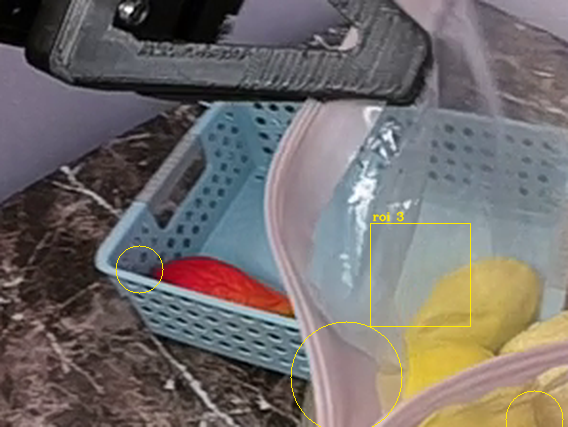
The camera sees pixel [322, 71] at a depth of 5.4 inches.
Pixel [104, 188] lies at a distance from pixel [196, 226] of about 5.8 inches.
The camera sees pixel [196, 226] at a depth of 20.4 inches.
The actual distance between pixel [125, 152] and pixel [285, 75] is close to 21.3 inches.
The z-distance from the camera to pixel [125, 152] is 25.8 inches.
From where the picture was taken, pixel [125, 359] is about 18.5 inches away.
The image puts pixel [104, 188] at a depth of 24.3 inches.
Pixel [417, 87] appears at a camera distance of 5.4 inches.
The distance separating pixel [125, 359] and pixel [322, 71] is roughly 15.0 inches.
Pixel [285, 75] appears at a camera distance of 5.5 inches.
